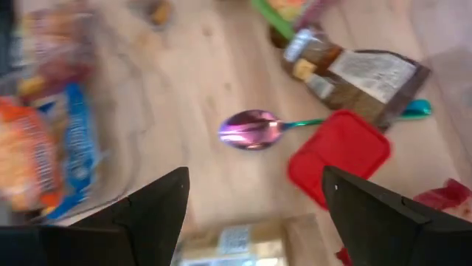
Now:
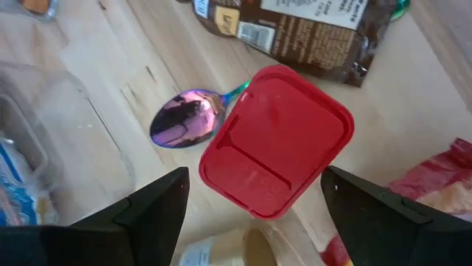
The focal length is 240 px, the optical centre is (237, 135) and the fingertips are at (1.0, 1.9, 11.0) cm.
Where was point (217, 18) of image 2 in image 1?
[298, 65]
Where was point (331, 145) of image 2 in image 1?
[375, 160]
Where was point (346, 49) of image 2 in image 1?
[376, 114]
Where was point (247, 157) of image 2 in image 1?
[322, 161]
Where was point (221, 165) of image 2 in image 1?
[304, 165]
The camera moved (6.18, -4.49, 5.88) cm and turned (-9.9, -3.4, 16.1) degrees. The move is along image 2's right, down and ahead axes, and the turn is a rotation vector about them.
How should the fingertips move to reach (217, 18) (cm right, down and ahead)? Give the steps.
Match in image 1: (298, 65)
Lens distortion: small
With the camera's turn undone = (298, 65) rotated by (9.9, 3.4, -16.1) degrees = (288, -2)
Parallax in x = 288 - 217 = 71 px
Pixels from centre = 288 - 237 = 51 px
Depth = (focal length * move right - pixels from centre * move ahead) / parallax = (240 * 6.18 - 51 * 5.88) / 71 = (1483.2 - 299.88) / 71 = 1183.32 / 71 = 16.7 cm
Right of the camera = (x - centre x) * depth / focal length = (217 - 237) * 16.7 / 240 = -1.4 cm
Down from the camera = (y - centre y) * depth / focal length = (18 - 135) * 16.7 / 240 = -8.1 cm
From the fingertips = (right, down, depth) - fingertips = (-1.4, -8.1, 16.7) - (1.0, 1.9, 11.0) = (-2.4, -10.0, 5.7) cm
Between the fingers? no
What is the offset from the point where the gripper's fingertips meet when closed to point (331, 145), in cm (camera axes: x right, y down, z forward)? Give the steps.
Match in image 1: (375, 160)
Lens distortion: small
With the camera's turn undone = (375, 160) rotated by (9.9, 3.4, -16.1) degrees = (392, 76)
Parallax in y = 76 - 145 = -69 px
Pixels from centre = 76 - 135 = -59 px
Depth = (focal length * move down - pixels from centre * move ahead) / parallax = (240 * (-4.49) - (-59) * 5.88) / (-69) = (-1077.6 - (-346.92)) / (-69) = -730.68 / (-69) = 10.6 cm
Right of the camera = (x - centre x) * depth / focal length = (331 - 237) * 10.6 / 240 = 4.2 cm
Down from the camera = (y - centre y) * depth / focal length = (145 - 135) * 10.6 / 240 = 0.4 cm
From the fingertips = (right, down, depth) - fingertips = (4.2, 0.4, 10.6) - (1.0, 1.9, 11.0) = (3.2, -1.5, -0.4) cm
Between the fingers? maybe
